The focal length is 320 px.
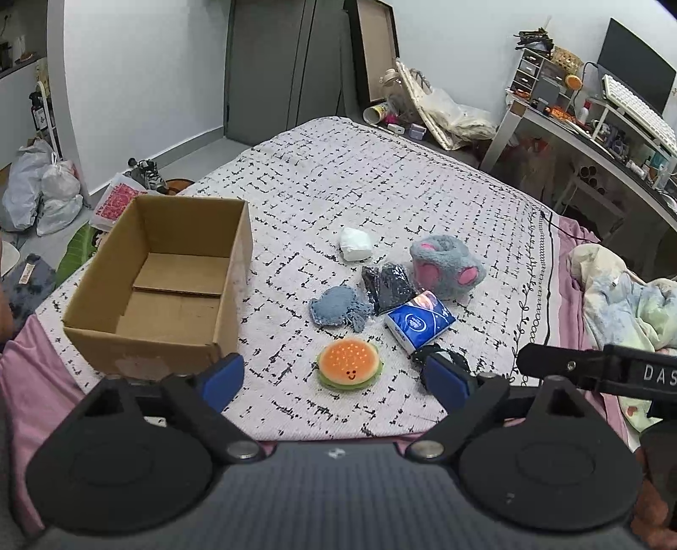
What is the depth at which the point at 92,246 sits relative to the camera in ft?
3.029

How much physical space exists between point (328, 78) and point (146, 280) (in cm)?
126.1

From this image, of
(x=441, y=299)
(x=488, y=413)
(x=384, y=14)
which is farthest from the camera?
(x=384, y=14)

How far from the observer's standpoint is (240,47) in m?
1.243

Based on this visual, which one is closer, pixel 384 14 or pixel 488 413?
pixel 488 413

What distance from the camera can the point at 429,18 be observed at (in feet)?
2.763

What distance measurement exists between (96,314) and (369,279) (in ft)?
1.022

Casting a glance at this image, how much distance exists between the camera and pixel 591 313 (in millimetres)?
389

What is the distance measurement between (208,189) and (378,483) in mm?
529

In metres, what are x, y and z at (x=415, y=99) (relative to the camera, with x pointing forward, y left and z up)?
(0.844, -0.250, 0.569)

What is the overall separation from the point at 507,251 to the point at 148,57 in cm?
149.2

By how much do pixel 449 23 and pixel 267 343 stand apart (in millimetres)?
1249

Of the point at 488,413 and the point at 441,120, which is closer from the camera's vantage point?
the point at 488,413

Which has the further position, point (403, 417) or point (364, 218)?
point (364, 218)

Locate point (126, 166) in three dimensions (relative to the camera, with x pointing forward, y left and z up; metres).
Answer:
(1.143, 0.962, 0.530)

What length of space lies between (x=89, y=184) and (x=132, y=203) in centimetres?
111.0

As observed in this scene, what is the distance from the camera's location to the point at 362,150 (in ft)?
2.225

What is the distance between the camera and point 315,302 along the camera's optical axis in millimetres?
364

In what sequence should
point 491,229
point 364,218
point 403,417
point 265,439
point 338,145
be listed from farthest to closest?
point 338,145 > point 491,229 > point 364,218 > point 403,417 > point 265,439

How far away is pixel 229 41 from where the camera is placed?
4.028 ft

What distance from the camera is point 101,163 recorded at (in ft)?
3.299

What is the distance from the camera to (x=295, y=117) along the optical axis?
1.401 m

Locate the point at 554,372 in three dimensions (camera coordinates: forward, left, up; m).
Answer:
(0.126, -0.111, -0.046)
